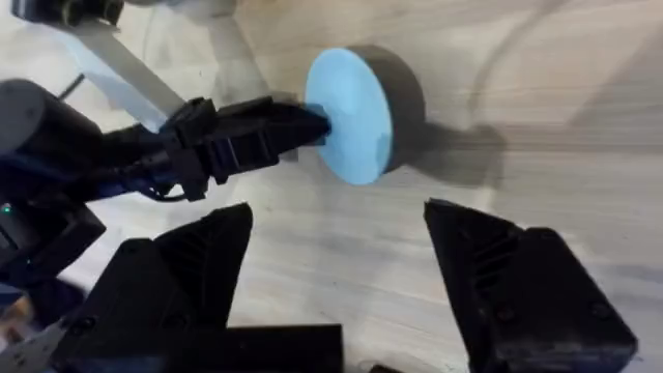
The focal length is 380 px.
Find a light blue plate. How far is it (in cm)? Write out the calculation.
Position in the image: (344, 88)
Opposite edges: (331, 49), (369, 182)
Span in pixels = √((369 − 331)² + (182 − 49)²) = 138 px
Real span ≈ 11.0 cm
Depth = focal length × real span / span in pixels = 380 × 11.0 / 138 = 30.3 cm
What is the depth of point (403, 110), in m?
0.312
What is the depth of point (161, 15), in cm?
42.9
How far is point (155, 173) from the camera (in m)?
0.312
